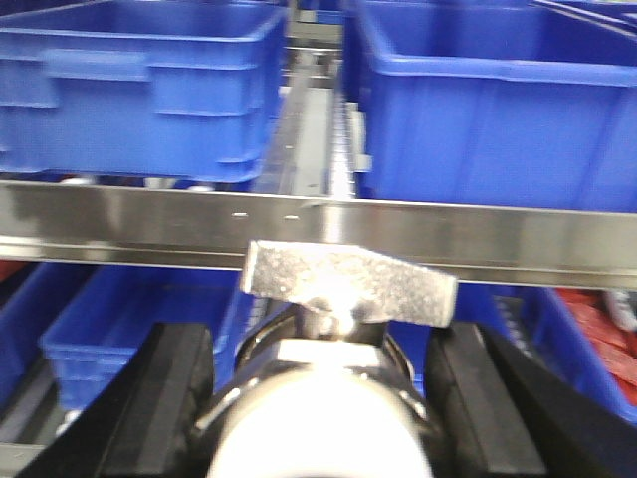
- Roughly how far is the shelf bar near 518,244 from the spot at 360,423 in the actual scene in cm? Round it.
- 52 centimetres.
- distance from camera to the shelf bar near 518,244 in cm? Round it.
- 56 centimetres.
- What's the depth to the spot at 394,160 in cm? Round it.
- 53 centimetres.
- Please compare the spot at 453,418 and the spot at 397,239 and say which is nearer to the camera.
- The spot at 453,418.
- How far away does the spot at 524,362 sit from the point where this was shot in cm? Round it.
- 10 centimetres.
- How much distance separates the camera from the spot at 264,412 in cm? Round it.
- 9 centimetres.
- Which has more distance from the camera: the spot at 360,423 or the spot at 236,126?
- The spot at 236,126.
